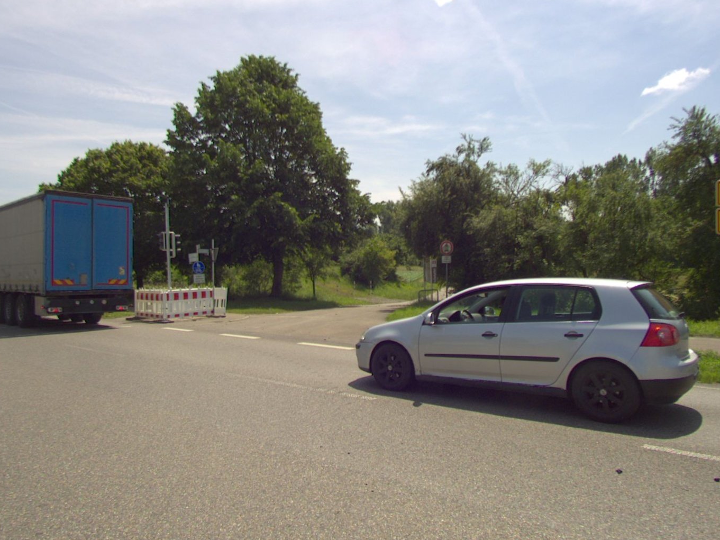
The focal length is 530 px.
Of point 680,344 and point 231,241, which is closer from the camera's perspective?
point 680,344

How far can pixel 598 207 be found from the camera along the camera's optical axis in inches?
670

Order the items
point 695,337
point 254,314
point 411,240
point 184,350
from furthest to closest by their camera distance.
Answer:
point 411,240 > point 254,314 > point 184,350 > point 695,337

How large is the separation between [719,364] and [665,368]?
1.41 feet

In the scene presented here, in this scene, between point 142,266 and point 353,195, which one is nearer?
point 142,266

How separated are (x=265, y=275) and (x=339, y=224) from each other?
8.87 m

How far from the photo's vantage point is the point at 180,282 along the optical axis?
1735 inches

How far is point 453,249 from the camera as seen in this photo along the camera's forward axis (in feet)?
72.0

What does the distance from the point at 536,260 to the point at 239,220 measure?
46.4ft

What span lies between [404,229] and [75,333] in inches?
580

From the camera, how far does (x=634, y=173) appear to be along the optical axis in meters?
18.7

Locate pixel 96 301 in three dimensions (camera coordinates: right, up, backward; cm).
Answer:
(-848, -98, -1660)

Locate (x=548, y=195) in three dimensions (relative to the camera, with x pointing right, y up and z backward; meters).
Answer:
(7.90, 3.04, -22.63)

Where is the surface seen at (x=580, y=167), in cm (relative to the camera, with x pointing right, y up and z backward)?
(796, 361, -1952)

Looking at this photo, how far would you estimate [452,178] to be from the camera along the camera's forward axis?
916 inches

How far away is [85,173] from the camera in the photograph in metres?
31.5

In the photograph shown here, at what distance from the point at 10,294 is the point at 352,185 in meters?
17.5

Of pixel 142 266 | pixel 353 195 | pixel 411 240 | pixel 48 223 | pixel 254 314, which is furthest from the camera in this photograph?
pixel 353 195

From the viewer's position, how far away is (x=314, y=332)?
14.7 meters

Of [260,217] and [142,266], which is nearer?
[142,266]

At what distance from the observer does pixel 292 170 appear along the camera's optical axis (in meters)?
33.9

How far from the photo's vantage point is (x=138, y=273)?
15287 millimetres

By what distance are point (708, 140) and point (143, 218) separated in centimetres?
1840
